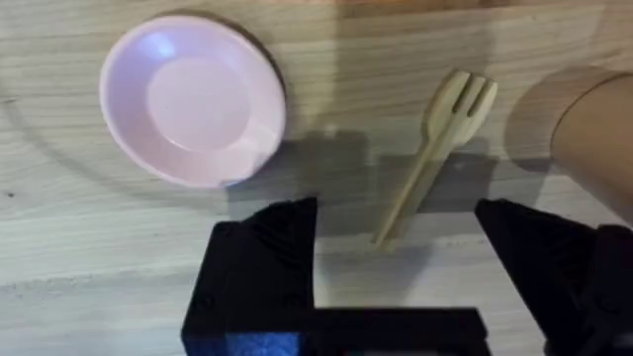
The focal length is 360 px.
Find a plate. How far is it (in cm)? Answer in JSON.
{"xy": [193, 99], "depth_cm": 16.3}
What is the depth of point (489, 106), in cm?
17.9
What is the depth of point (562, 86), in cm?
17.8
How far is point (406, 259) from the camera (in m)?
0.24
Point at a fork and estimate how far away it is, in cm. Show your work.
Location: (435, 148)
Opposite edges: (383, 247), (477, 74)
Size in the image = √((477 − 383)² + (247 − 74)²) = 197 px
Real size ≈ 11.3 cm
Depth = focal length × real size / size in the image = 360 × 11.3 / 197 = 20.6 cm
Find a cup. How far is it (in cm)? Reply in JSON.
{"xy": [598, 124], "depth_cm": 16.8}
